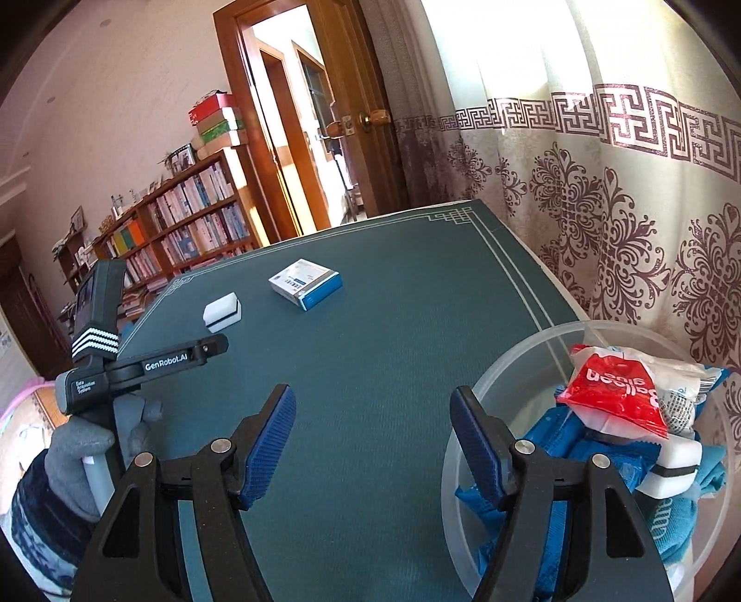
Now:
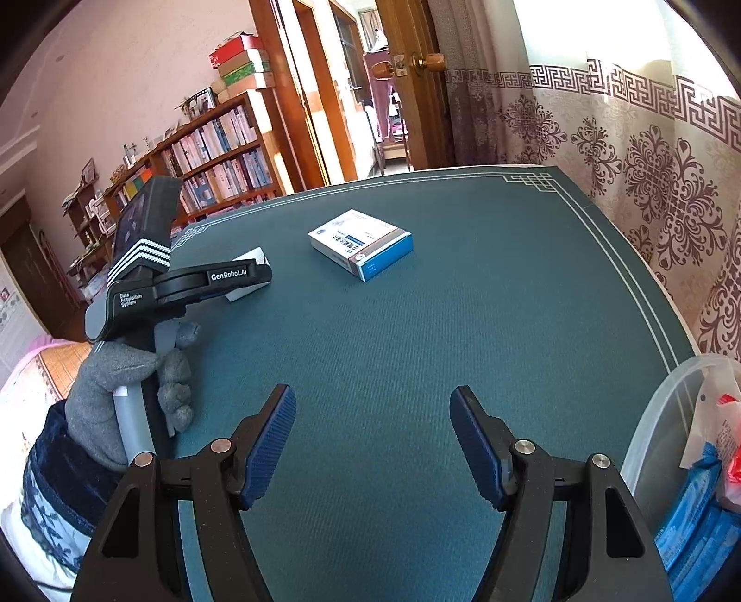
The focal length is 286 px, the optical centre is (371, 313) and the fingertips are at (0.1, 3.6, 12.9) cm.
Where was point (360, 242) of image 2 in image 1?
[303, 283]
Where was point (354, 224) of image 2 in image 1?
[301, 270]
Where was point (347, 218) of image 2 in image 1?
[296, 266]
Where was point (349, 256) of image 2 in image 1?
[294, 293]
